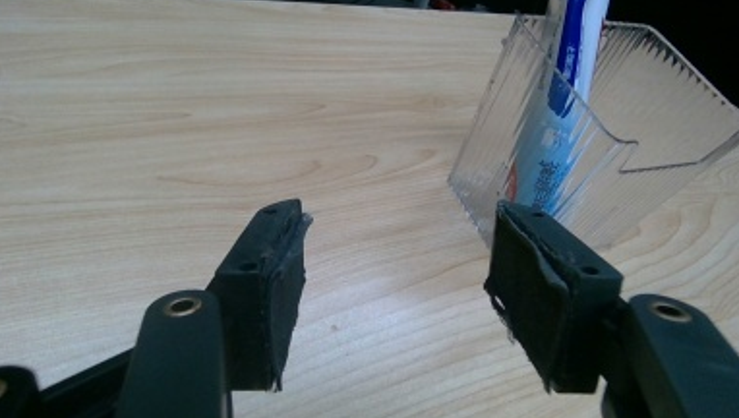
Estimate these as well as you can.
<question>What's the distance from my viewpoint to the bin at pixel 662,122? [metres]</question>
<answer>about 0.262 m</answer>
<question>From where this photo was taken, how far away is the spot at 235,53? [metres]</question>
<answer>about 0.343 m</answer>
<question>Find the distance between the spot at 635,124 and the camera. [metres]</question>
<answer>about 0.277 m</answer>
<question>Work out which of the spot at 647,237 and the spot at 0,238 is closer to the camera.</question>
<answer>the spot at 0,238</answer>
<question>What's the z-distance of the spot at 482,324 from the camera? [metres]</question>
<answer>about 0.229 m</answer>
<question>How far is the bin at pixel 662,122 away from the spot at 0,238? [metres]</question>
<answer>about 0.368 m</answer>
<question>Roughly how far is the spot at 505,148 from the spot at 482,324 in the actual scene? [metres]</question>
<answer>about 0.098 m</answer>
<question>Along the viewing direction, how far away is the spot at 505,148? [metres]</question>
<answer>about 0.239 m</answer>
